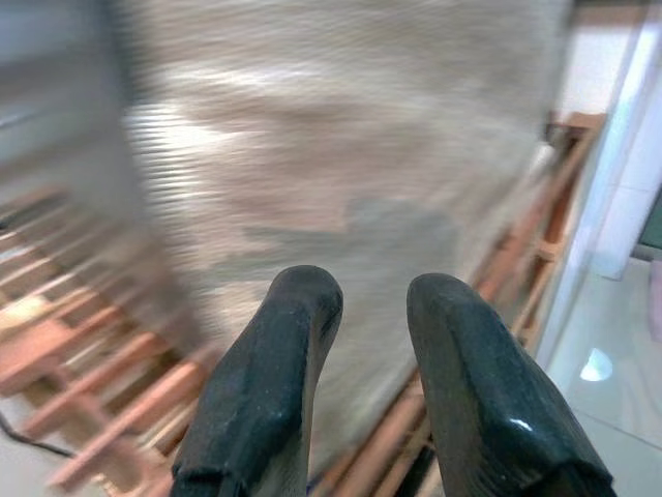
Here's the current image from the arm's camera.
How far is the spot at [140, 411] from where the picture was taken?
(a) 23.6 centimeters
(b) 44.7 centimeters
a
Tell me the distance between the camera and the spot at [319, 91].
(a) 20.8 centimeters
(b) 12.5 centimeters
b
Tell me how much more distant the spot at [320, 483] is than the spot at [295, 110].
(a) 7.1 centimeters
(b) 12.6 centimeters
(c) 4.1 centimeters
a
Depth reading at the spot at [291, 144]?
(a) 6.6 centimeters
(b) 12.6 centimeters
b
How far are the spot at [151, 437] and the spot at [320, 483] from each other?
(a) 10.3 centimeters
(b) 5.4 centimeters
a
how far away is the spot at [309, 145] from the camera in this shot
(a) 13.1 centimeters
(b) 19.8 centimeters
a
